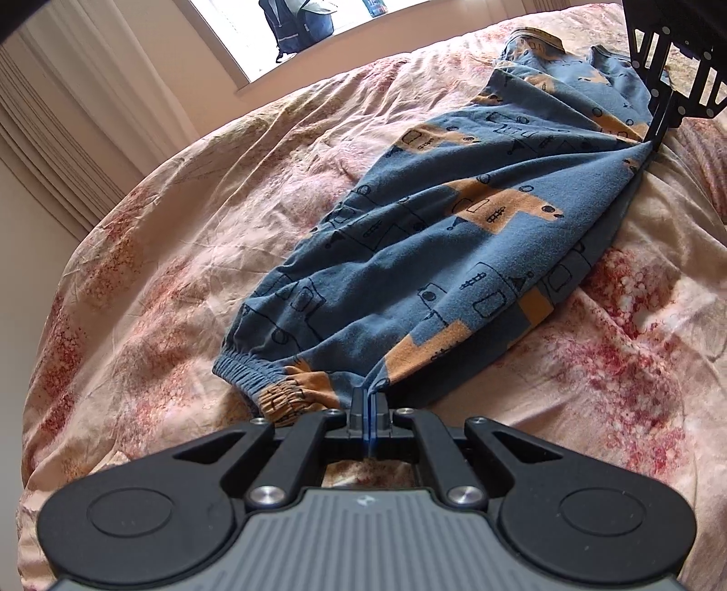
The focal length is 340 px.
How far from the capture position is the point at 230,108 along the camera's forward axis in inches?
54.89

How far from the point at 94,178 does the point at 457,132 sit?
1.953m

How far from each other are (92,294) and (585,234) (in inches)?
24.29

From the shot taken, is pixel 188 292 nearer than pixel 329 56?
Yes

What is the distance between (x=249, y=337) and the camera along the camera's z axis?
212mm

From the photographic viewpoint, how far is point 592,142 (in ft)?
0.645

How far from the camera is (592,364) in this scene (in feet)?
0.460

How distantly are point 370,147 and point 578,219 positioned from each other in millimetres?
238

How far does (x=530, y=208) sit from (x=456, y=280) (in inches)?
2.78

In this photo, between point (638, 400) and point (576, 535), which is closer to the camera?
point (576, 535)

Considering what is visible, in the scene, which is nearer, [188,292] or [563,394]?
[563,394]

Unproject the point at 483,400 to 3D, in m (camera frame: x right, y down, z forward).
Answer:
(0.056, 0.041, 0.153)

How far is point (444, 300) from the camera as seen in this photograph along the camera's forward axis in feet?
0.563

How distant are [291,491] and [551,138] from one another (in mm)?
276

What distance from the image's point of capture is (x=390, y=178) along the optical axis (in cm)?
23.9

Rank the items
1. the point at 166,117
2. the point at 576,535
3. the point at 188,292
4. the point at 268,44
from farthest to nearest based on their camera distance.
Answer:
the point at 268,44
the point at 166,117
the point at 188,292
the point at 576,535

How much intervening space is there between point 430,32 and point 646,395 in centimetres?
188.2

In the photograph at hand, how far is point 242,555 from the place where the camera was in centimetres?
4.2

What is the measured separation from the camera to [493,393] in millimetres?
154

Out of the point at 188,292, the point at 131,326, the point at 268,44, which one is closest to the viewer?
the point at 188,292

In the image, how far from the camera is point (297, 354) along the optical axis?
0.635ft

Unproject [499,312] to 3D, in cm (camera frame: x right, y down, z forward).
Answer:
(6.7, -0.2, 16.1)

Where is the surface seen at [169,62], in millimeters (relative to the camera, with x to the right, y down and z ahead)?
(-976, -1252, 1097)
